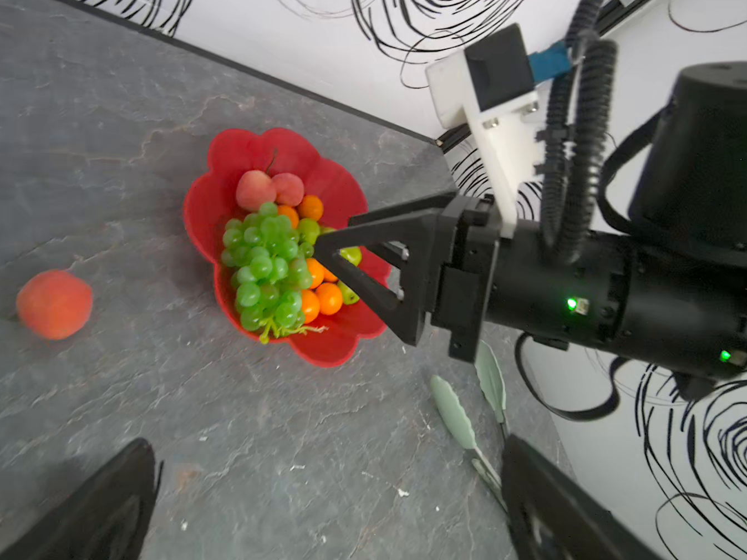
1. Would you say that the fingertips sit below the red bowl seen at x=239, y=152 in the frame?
yes
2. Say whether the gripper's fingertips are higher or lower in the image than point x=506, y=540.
higher
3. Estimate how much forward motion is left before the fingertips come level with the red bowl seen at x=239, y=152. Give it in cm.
33.1 centimetres
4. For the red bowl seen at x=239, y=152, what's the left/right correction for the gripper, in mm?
left: 91 millimetres
